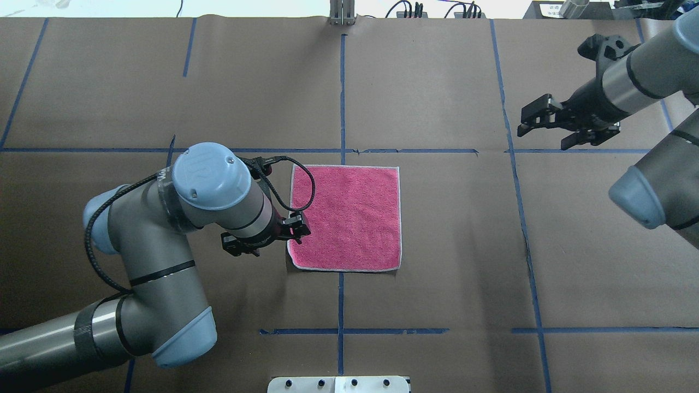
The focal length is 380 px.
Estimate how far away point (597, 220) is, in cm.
84.5
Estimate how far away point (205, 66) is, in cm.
97.5
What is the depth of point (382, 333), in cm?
75.6
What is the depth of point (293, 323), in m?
0.760
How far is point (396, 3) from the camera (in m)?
1.167
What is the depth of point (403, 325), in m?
0.760
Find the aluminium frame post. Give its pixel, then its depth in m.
(342, 11), 0.989 m
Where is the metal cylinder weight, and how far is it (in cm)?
(570, 9), 107.9 cm
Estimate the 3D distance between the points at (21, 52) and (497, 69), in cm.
122.7
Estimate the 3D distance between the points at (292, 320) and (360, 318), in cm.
13.5
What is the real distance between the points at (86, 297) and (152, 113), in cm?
44.1
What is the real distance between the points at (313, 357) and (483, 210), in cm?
47.5
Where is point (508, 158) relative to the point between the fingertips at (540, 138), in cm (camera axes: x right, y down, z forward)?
1.7, 1.7, 18.6
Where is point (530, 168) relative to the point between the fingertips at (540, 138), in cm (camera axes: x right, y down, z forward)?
6.4, 4.3, 17.8
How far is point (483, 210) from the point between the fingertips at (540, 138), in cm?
20.7
